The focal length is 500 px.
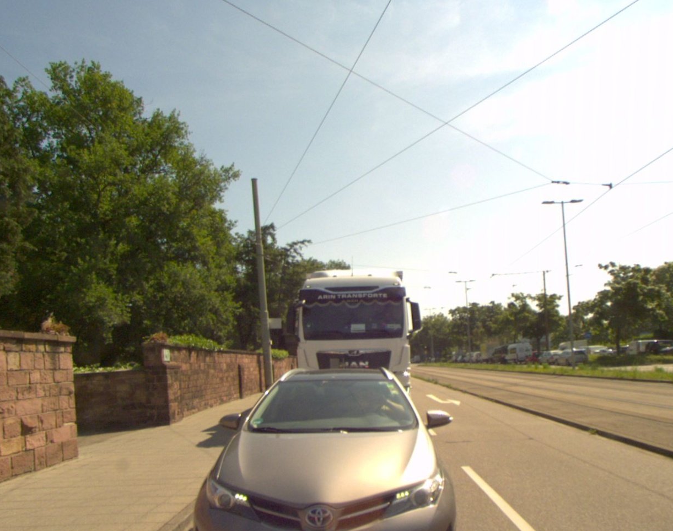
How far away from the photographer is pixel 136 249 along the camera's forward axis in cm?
3391

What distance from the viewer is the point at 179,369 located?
1346cm

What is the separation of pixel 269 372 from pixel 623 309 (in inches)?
1269

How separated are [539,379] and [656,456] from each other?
2020cm

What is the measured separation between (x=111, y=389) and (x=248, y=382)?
8.99 m

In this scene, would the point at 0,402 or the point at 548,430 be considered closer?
the point at 0,402

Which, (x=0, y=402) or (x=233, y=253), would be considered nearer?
(x=0, y=402)

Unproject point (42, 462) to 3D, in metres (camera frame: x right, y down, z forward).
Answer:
(-4.23, 2.84, 7.03)

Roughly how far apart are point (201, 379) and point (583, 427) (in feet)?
35.8

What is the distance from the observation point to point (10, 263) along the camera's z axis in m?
14.9

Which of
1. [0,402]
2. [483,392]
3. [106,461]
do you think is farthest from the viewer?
[483,392]

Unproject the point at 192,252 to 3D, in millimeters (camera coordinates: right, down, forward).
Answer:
(-10271, -677, 37609)

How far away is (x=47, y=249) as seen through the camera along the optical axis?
26725 millimetres

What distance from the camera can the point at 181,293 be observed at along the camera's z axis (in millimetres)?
29648

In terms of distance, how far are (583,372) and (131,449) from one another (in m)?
23.8

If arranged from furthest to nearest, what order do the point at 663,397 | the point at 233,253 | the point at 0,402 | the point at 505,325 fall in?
the point at 505,325 > the point at 233,253 > the point at 663,397 > the point at 0,402

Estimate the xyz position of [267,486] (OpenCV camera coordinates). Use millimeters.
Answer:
(-442, 1396, 3000)

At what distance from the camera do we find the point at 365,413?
15.4ft

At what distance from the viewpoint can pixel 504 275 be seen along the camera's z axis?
25.3 m

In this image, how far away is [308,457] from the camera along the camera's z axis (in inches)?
137

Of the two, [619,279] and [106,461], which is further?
[619,279]

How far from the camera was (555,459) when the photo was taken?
7.32 meters

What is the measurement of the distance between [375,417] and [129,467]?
5.01 meters
